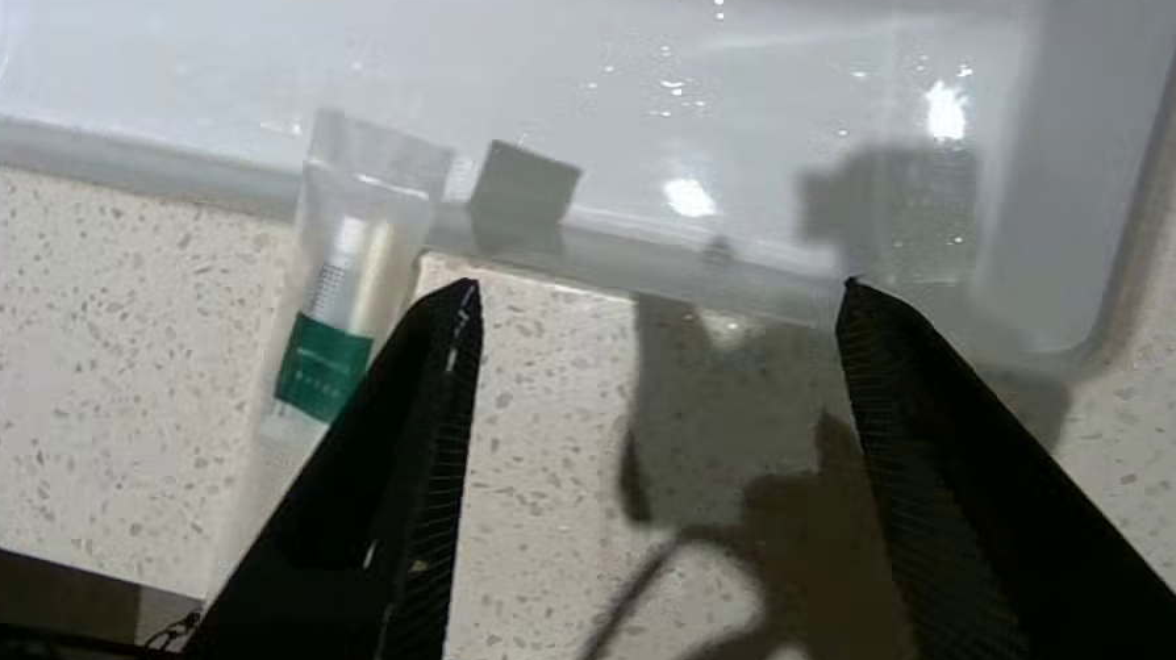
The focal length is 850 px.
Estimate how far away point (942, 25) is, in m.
0.359
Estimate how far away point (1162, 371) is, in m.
0.234
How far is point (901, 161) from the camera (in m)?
0.367
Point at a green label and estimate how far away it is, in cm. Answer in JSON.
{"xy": [325, 360], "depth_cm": 25.0}
